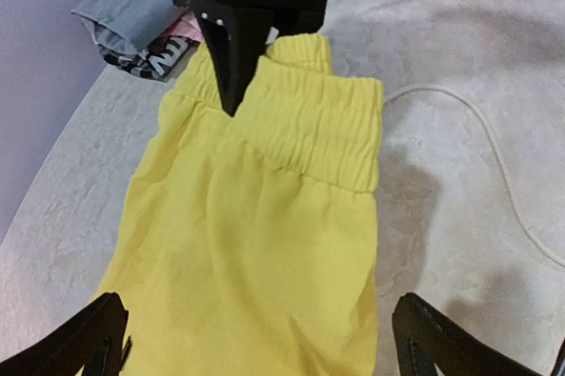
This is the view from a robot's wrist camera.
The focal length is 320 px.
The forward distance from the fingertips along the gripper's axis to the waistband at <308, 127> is 0.073 metres.
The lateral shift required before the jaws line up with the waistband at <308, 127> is 0.022 metres right.
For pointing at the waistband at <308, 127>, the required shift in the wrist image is up.
